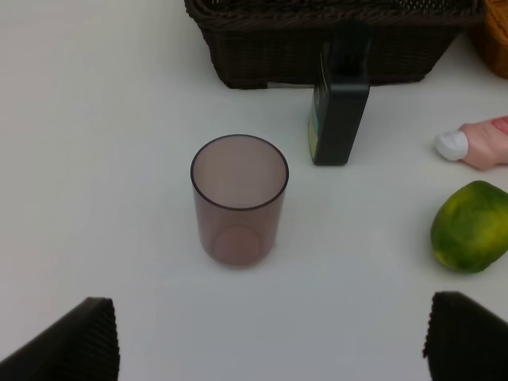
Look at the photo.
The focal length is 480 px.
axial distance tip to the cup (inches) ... 10.6
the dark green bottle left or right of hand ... right
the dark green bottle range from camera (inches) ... 16.9
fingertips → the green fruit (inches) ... 12.6
